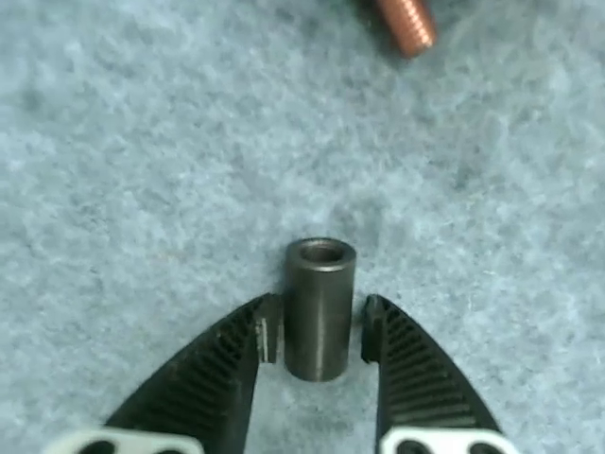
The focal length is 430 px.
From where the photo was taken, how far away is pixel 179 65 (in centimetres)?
9.7

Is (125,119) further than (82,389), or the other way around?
(82,389)

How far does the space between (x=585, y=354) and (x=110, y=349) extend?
0.456 ft

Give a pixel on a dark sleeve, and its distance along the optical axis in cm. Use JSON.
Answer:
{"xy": [319, 293], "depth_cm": 10.1}

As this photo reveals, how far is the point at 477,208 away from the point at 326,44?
55mm

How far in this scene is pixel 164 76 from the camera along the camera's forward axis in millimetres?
98

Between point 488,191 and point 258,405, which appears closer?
point 488,191

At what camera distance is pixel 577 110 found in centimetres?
10.0

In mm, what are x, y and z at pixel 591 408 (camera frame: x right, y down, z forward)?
(86, 56, 132)

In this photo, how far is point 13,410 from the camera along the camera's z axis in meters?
0.14

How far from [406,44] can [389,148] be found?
24 mm

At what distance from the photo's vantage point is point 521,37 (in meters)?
0.10

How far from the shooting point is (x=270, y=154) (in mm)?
104

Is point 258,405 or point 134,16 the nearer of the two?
point 134,16

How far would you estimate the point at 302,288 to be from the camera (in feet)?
0.33

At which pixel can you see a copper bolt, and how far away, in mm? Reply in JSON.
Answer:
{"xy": [401, 24], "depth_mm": 88}

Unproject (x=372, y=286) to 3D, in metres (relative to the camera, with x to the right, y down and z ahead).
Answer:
(0.016, 0.016, 0.117)

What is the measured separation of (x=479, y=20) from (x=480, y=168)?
0.03 m

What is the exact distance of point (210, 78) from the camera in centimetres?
9.8
